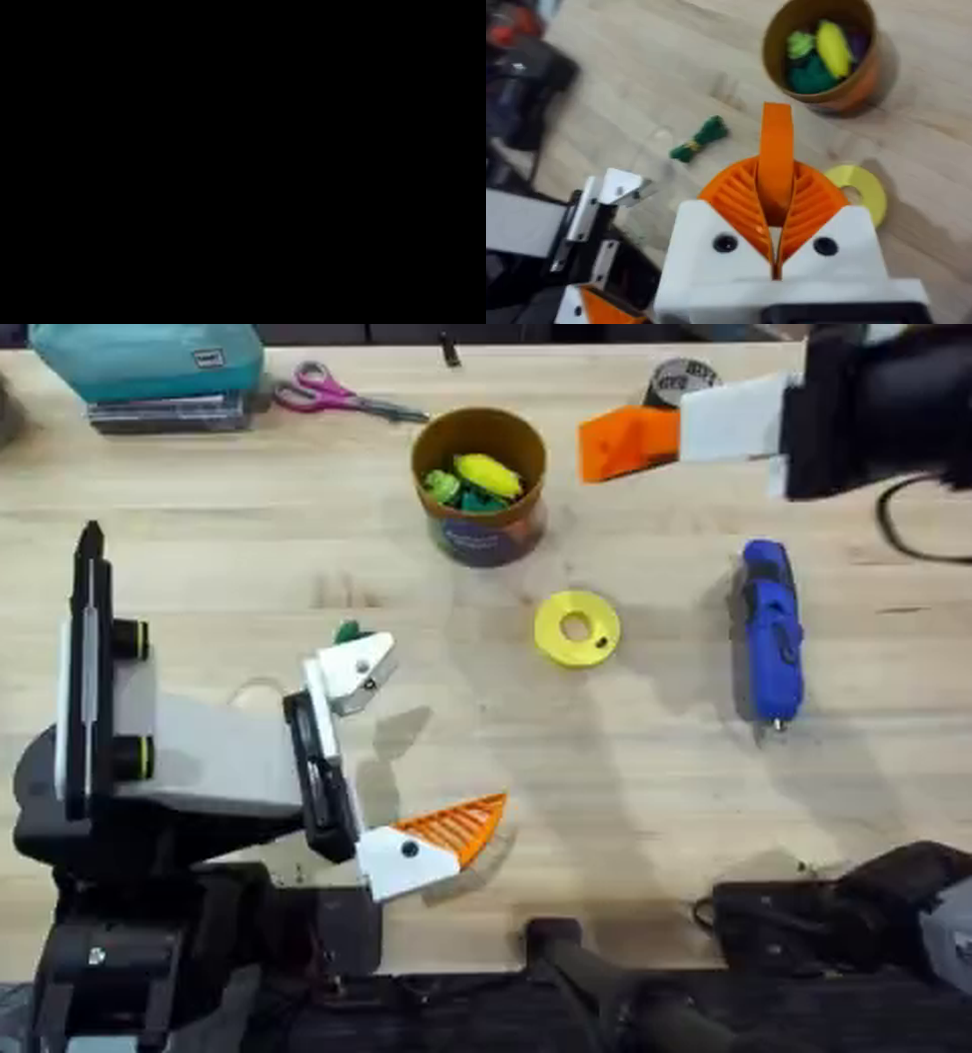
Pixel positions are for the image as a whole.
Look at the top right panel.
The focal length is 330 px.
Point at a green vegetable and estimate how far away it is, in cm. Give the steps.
Location: (699, 139)
Edges: (671, 158), (724, 122)
Apparent size = √((724 − 671)² + (158 − 122)²) = 64 px
Physical size ≈ 10.2 cm
Distance from the camera = focal length × physical size / apparent size = 330 × 10.2 / 64 = 52.6 cm
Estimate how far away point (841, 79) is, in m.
0.409
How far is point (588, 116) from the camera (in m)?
0.675
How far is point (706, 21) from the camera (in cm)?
60.2
